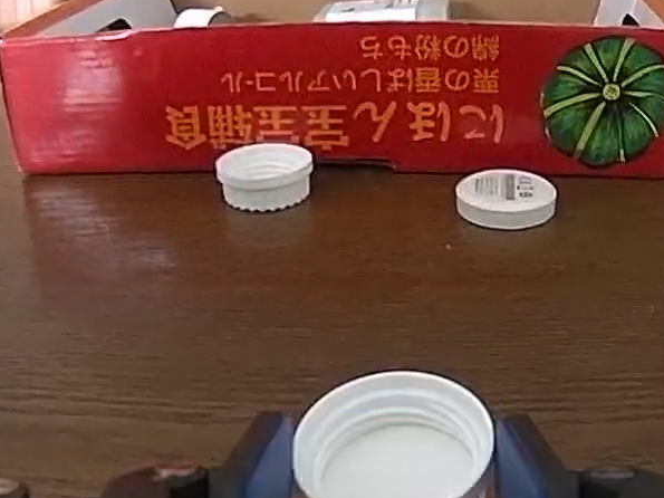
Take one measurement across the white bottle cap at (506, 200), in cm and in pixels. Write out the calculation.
True span: about 3.9 cm
Edges: (456, 200), (557, 200)
Apparent span = 557 - 456 = 101 px
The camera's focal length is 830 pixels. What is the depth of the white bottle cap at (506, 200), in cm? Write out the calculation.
Distance = focal length * true span / apparent span = 830 * 3.9 / 101 = 32.0 cm
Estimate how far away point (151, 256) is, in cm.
30.4
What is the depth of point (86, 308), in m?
0.270
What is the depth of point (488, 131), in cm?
35.3
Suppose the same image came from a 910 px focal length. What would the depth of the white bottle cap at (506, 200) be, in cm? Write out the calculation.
Distance = focal length * true span / apparent span = 910 * 3.9 / 101 = 35.1 cm
